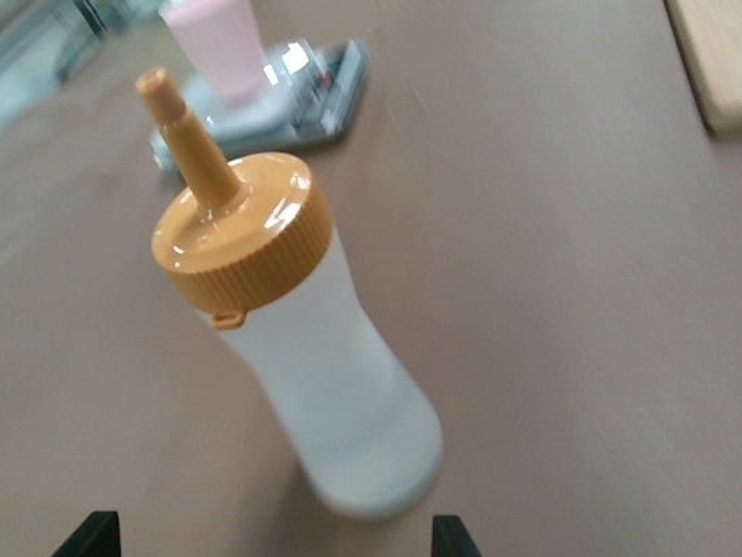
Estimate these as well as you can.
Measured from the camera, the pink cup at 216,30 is 442 mm away.
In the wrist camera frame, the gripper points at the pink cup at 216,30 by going up.
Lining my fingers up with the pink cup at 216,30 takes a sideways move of 69 mm left.
